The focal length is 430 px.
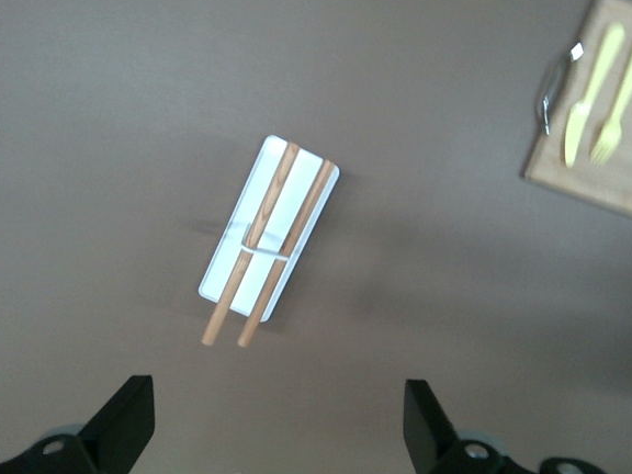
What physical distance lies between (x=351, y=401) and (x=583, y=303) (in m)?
0.37

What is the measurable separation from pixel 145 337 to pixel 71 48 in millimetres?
391

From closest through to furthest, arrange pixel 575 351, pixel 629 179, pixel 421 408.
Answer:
pixel 421 408, pixel 629 179, pixel 575 351

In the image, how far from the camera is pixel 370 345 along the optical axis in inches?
24.58

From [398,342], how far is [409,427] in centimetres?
50.2

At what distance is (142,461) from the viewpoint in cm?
63.8

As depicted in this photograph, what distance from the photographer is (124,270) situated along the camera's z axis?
58.0cm

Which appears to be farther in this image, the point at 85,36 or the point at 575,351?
the point at 575,351

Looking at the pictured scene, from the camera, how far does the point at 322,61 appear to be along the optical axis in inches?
21.45

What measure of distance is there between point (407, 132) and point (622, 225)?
0.34 m

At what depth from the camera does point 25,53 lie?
0.52m

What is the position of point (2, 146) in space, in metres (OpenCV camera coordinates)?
(-0.406, -0.117, 0.538)

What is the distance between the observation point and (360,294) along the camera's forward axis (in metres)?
0.61

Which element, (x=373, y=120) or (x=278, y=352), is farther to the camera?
(x=278, y=352)

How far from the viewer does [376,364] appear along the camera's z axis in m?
0.63

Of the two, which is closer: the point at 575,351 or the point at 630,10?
the point at 630,10

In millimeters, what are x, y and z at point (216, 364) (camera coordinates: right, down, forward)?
(-145, 187, 615)

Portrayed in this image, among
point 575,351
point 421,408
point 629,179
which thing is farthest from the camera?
point 575,351

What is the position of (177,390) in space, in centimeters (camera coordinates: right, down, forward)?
(-20.5, 22.7, 61.9)

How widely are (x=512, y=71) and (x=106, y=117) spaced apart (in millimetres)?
531

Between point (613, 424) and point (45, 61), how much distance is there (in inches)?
38.31

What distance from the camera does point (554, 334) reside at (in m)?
0.64

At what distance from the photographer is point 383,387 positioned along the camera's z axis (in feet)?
2.10
